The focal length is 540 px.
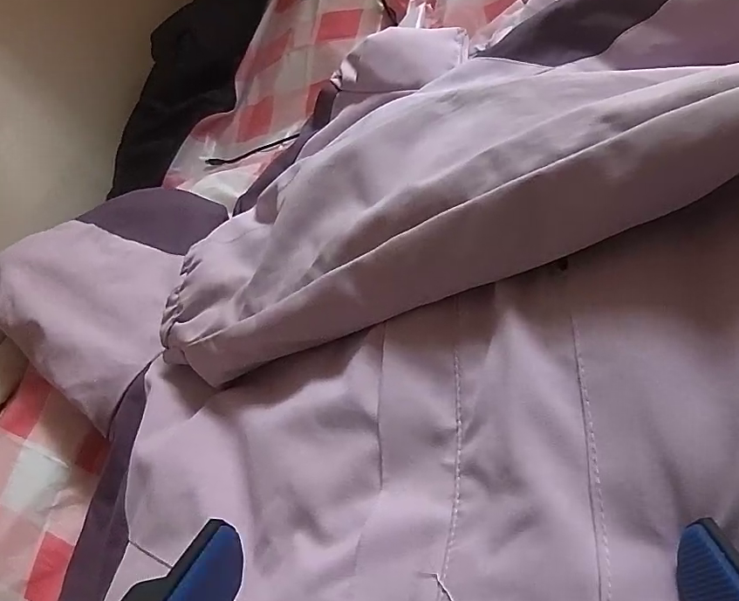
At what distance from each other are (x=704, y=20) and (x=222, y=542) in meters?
0.226

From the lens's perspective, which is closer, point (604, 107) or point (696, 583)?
point (696, 583)

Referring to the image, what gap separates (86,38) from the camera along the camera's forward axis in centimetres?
77.9

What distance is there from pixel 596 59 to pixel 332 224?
0.130 metres

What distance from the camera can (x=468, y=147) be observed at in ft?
0.613

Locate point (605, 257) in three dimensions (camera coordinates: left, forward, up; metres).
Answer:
(-0.070, 0.152, 0.015)

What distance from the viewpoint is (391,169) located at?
213mm

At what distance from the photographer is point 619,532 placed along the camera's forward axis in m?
0.104

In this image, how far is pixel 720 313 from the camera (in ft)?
0.377

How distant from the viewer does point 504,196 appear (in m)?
0.158

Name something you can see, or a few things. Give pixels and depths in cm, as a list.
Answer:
- large lilac jacket (720, 348): 11.0 cm

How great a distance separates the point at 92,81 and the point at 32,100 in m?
0.110

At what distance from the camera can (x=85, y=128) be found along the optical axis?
0.759m

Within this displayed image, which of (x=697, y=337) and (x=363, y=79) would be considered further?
(x=363, y=79)

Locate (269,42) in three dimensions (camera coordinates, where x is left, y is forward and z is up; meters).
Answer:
(0.141, 0.652, 0.342)

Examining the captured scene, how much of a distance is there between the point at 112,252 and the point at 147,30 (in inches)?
28.55

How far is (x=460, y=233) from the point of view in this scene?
0.560 feet
